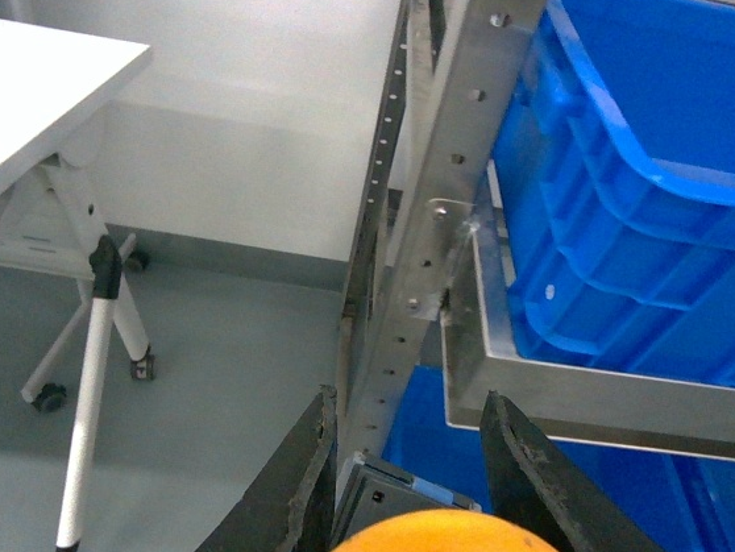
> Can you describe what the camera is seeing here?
A gripper with dark fingers points toward a metal frame with holes along its upright, which has blue plastic containers on it and below it. On the left is a white-topped table with pale legs on small casters. The floor is grey and the wall behind is white with a grey strip along the bottom.
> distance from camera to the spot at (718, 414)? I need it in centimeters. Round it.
About 38 cm
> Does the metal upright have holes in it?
Yes, there is a row of holes running along it.
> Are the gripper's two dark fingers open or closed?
Open, with a gap between them
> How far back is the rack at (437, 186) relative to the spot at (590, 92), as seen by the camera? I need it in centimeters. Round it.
About 11 cm
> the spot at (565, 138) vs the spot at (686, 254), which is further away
The spot at (565, 138)
